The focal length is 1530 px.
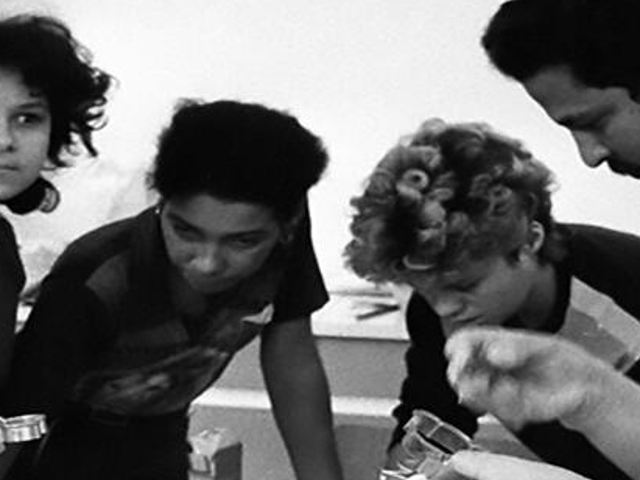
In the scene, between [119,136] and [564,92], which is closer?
[564,92]

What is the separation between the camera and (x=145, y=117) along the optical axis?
121 inches

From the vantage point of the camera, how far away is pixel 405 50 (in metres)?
2.96

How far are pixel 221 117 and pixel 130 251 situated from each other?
0.24 m

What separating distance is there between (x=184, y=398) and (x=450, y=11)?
1.04m

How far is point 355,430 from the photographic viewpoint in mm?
2922

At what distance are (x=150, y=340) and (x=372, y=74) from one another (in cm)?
97

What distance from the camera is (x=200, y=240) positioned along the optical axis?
218 cm

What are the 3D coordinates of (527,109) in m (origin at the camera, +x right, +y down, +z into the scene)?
(0.39, -0.25, 3.00)

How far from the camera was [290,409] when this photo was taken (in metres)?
2.44

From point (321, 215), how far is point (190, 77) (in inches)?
15.0

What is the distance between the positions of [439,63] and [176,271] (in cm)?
93

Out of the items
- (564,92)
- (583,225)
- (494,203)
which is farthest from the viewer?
(583,225)

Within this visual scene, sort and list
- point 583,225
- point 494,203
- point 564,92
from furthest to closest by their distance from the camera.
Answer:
1. point 583,225
2. point 494,203
3. point 564,92

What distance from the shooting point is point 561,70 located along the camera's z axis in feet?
5.83

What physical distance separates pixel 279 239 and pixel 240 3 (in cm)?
88

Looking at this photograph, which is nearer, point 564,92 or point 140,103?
point 564,92

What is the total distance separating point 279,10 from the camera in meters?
3.01

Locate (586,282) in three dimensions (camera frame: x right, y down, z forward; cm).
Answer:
(40, 7, 235)

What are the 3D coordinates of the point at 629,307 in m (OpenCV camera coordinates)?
(0.46, 0.10, 2.36)

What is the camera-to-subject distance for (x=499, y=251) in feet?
7.15

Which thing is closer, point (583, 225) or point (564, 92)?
point (564, 92)

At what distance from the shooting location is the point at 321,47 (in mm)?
3002
